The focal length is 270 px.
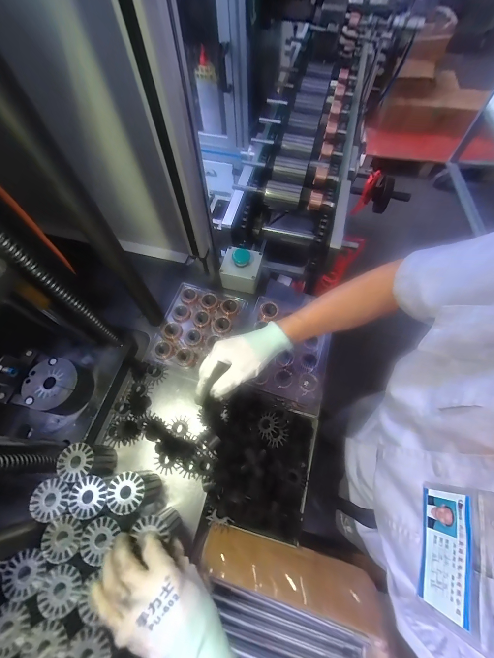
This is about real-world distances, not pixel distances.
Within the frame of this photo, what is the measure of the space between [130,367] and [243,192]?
0.472 meters

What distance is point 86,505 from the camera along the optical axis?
0.391 m

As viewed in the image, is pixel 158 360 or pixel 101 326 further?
pixel 158 360

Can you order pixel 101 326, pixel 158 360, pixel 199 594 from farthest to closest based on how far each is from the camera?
pixel 158 360 > pixel 101 326 > pixel 199 594

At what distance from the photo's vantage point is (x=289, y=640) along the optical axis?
0.424 m

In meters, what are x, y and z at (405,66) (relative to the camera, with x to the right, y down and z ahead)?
(1.010, -1.670, 1.745)

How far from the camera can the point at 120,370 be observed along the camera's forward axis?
528mm

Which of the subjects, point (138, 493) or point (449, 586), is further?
point (138, 493)

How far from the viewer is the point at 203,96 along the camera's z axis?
846mm

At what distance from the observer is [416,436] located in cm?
30.9

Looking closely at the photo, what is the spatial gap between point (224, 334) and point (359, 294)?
0.277 meters

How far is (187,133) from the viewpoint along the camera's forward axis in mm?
377

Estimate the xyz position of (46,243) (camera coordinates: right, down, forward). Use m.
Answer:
(-0.347, -0.148, 0.474)

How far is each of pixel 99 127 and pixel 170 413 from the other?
0.494 metres

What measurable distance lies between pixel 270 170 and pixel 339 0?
0.625m

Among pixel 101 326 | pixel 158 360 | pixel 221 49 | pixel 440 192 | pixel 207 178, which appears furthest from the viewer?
pixel 440 192

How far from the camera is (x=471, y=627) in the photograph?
19.5 cm

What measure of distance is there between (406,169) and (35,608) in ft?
10.006

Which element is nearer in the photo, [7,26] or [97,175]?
[7,26]

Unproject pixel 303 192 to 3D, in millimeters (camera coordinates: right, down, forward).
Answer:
(182, -438, 877)

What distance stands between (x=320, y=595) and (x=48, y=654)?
1.165ft

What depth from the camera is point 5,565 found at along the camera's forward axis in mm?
362

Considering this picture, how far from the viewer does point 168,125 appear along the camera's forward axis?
34.5cm
